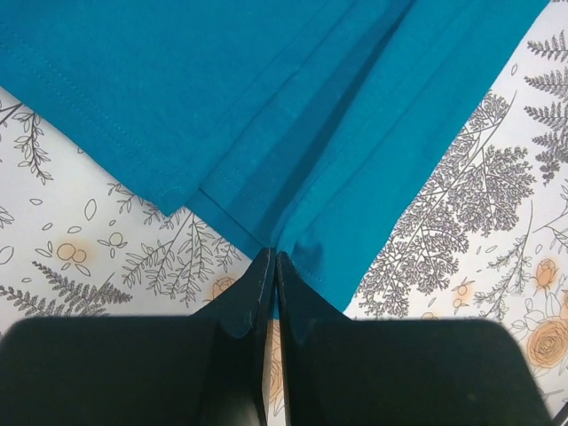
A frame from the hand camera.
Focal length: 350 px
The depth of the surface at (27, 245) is 167 millimeters.
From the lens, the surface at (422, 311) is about 224 millimeters away.
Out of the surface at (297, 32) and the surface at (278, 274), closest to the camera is the surface at (278, 274).
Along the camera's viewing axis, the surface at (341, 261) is 199 millimeters out.
